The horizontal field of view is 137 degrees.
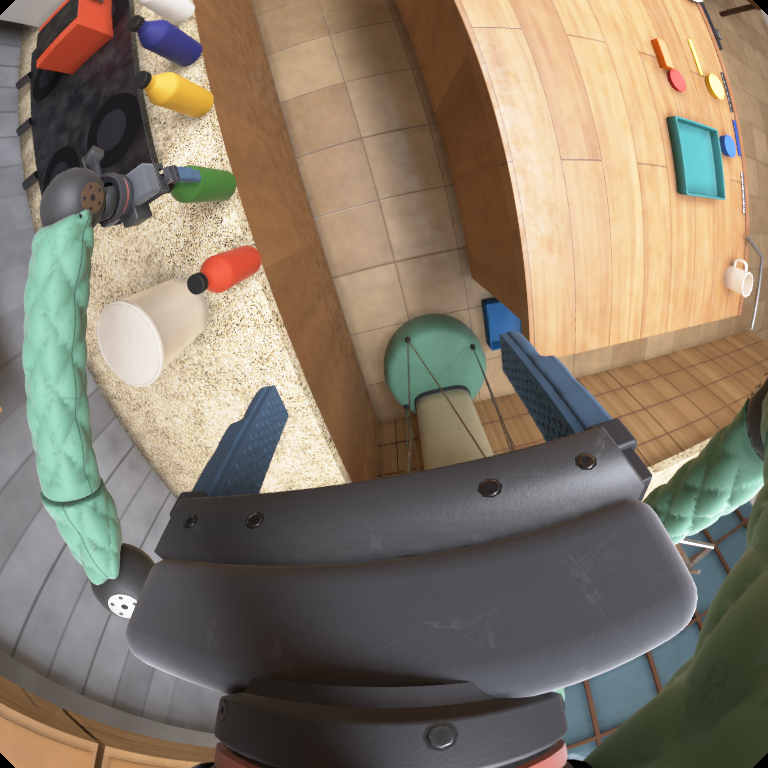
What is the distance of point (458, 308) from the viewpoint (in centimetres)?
160.0

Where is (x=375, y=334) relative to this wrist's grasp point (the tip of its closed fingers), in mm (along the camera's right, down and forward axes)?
(-46, -257, 1524)

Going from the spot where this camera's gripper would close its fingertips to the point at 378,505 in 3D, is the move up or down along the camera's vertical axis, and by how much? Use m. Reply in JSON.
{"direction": "down", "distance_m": 0.027}

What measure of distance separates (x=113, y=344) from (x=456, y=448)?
1141 mm

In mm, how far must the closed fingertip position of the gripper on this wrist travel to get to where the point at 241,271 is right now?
500

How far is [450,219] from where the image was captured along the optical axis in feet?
4.49

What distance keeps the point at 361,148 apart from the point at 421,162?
284 millimetres

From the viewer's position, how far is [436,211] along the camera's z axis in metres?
1.35

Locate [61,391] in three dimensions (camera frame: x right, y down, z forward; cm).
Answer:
(-33.9, 0.8, 21.5)

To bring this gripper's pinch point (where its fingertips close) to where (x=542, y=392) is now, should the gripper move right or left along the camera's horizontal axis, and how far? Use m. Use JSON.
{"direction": "right", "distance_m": 0.052}

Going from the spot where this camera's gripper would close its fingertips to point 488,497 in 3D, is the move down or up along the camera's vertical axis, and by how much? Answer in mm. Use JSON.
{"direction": "down", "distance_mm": 24}

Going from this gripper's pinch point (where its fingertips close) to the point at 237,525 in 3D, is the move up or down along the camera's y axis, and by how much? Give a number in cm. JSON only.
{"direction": "down", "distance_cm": 3.5}

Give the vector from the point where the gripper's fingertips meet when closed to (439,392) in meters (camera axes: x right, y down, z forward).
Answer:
(0.271, 0.045, 1.409)

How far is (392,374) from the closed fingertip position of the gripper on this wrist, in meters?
1.40

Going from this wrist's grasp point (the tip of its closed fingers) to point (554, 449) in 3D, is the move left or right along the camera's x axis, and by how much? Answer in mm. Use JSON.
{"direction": "right", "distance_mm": 34}

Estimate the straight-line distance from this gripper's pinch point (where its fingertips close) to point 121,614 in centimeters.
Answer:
48.1

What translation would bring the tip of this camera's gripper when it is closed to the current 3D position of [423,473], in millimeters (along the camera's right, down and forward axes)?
(7, 22, -88)

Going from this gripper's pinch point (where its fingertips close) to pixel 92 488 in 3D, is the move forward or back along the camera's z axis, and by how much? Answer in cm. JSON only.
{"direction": "forward", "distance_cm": 10.0}

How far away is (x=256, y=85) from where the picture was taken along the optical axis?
774 millimetres

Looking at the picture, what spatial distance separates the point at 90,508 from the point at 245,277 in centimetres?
48.4
